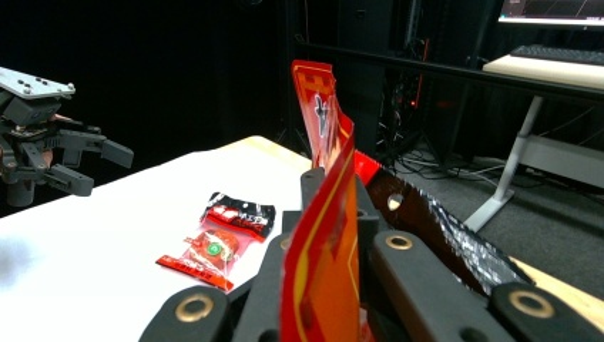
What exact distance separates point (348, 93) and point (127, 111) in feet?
3.50

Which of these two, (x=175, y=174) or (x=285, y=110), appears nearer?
(x=175, y=174)

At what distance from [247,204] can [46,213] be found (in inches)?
12.62

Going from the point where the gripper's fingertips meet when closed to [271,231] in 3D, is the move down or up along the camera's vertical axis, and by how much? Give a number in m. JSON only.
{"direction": "down", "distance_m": 0.083}

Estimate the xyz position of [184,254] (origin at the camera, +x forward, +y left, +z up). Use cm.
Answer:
(39.8, 15.1, -10.7)

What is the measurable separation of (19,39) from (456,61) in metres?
1.76

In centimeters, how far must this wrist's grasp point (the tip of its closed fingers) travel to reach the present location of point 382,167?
9.8

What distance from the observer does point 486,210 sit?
60.06 inches

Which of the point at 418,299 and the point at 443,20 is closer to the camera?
the point at 418,299

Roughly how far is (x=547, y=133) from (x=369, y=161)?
182.0 centimetres

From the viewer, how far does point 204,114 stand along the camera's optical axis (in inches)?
58.74

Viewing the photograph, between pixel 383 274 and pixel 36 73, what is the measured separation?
1.34 m

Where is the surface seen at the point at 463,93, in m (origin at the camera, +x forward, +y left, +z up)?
(1.452, -0.764, 0.366)

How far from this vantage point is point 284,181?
1.902 ft

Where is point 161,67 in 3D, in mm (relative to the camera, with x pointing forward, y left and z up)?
(1280, 581, 429)

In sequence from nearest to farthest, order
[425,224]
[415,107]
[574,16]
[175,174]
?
[425,224], [175,174], [574,16], [415,107]

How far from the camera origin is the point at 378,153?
1839mm

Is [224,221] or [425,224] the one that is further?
[224,221]

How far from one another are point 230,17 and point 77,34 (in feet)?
1.99

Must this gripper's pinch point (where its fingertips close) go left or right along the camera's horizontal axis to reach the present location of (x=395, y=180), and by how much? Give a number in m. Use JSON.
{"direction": "right", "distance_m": 0.048}

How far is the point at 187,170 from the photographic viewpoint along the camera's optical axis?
609 millimetres

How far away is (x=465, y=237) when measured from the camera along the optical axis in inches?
5.81

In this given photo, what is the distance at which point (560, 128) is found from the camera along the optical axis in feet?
5.03

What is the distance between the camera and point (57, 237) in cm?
44.5

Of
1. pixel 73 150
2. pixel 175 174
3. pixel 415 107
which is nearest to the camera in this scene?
pixel 73 150

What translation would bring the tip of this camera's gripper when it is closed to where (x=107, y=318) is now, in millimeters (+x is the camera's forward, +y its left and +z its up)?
(225, 222, -156)

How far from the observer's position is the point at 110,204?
511 mm
